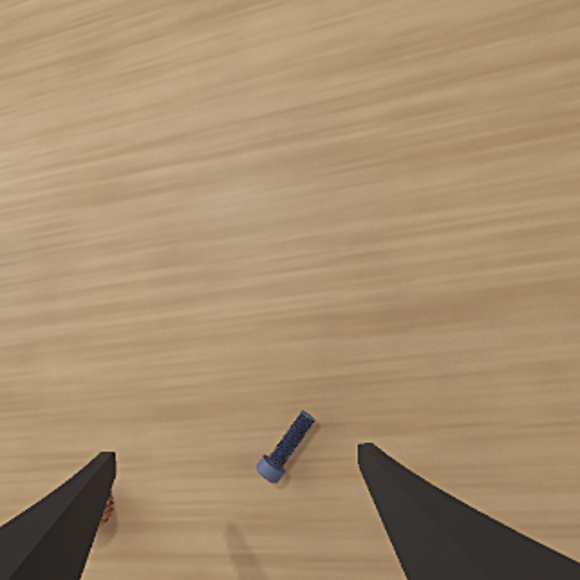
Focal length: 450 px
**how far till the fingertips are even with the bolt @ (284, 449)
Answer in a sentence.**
To be level with the bolt @ (284, 449), the gripper must still advance 2.3 inches.

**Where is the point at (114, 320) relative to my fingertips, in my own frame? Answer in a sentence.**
The fingertips will meet the point at (114, 320) after a gripper-frame move of 2.4 inches to the left, 1.0 inches up and 4.0 inches forward.

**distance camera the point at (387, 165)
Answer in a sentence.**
In this image, the depth of the point at (387, 165) is roughly 8.1 inches.

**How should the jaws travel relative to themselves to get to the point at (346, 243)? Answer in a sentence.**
The three-part move needed to put the fingertips on the point at (346, 243) is 2.0 inches to the right, 2.6 inches up and 3.3 inches forward.

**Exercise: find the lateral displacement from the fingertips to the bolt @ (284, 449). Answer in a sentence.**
Relative to the jaws, the side-to-side position of the bolt @ (284, 449) is 0.9 inches to the right.

